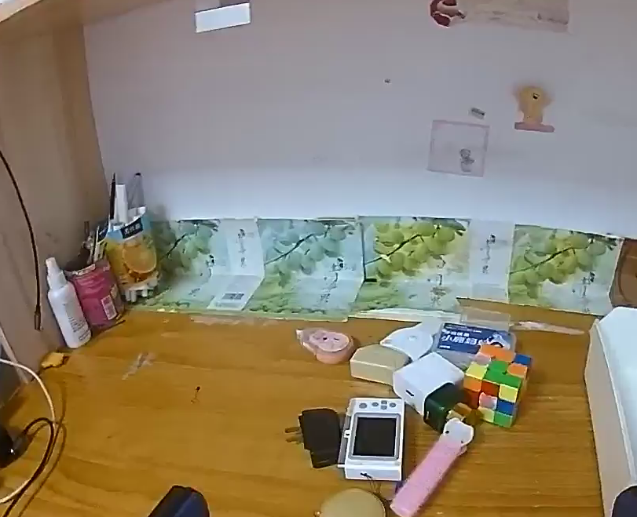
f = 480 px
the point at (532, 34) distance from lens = 0.498 meters
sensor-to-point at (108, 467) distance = 0.437 meters
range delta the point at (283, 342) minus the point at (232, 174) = -0.096 meters
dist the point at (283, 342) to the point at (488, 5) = 0.486 meters
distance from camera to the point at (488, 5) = 0.499 meters
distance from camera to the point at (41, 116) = 0.587 meters
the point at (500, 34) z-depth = 0.511 meters
